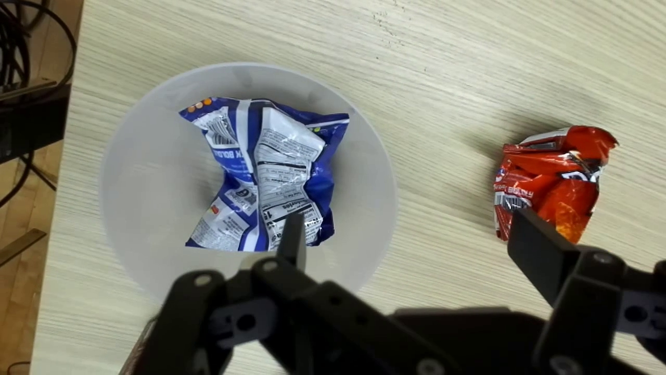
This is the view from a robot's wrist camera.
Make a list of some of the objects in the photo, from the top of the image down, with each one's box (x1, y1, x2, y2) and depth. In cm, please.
white plastic bowl: [99, 63, 397, 300], 32.0 cm
blue chip bag: [180, 97, 349, 252], 28.7 cm
red chip bag: [494, 126, 618, 243], 30.2 cm

